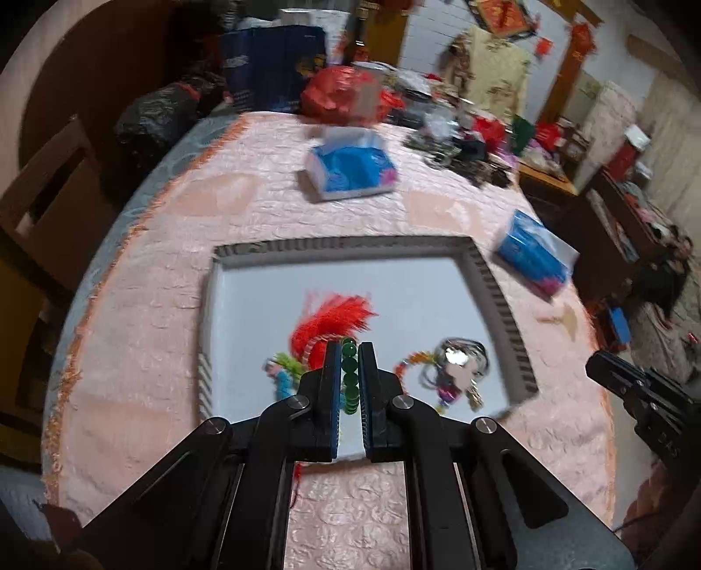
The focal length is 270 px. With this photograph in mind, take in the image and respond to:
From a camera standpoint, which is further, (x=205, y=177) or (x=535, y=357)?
(x=205, y=177)

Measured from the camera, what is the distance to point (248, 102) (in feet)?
1.872

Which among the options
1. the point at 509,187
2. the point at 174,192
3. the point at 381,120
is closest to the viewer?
the point at 174,192

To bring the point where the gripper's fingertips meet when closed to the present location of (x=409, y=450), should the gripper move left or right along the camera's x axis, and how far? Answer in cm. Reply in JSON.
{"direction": "right", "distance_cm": 1.7}

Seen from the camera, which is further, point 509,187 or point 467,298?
point 509,187

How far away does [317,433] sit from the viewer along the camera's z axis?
0.235 feet

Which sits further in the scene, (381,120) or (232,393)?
(381,120)

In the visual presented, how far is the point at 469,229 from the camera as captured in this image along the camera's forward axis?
409 mm

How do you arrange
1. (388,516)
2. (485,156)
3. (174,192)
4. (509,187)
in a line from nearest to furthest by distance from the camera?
(388,516) → (174,192) → (485,156) → (509,187)

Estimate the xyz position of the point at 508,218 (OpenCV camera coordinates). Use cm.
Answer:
(32.0, -13.7, 45.7)

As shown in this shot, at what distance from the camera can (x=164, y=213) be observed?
1.119 feet

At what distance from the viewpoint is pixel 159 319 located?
254mm

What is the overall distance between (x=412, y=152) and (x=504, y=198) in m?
0.229

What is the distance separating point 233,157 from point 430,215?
0.375m

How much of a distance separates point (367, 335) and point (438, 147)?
48.8cm

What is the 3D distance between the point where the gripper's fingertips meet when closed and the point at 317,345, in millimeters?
136

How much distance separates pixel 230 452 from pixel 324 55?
2.641 ft

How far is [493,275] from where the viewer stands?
30.7 centimetres

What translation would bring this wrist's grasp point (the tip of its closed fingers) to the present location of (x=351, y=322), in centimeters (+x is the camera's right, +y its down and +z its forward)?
(0.5, 0.2, 15.3)

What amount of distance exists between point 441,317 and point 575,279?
757 millimetres

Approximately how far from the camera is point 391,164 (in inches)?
15.75

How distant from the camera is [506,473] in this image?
1.84 inches

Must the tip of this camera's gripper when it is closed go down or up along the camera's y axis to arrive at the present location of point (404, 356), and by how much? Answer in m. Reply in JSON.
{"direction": "down", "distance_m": 0.037}

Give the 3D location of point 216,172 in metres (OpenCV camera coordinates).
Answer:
(-0.231, -0.204, 0.408)

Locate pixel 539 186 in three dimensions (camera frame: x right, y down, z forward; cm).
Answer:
(141.4, -74.5, 151.3)

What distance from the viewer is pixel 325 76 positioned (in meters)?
0.503

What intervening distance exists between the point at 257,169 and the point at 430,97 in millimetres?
500
